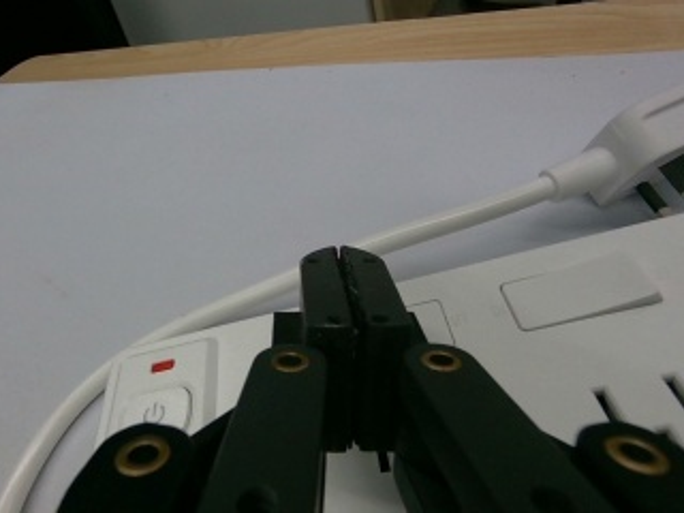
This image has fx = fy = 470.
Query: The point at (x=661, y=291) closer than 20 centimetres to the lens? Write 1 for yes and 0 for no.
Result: 1
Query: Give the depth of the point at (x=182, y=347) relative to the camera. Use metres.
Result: Roughly 0.121 metres
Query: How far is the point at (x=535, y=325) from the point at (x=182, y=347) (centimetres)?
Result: Roughly 8.7 centimetres
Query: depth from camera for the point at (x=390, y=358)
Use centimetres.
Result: Roughly 7.4 centimetres
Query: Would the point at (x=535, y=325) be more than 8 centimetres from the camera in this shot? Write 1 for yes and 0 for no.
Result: 1
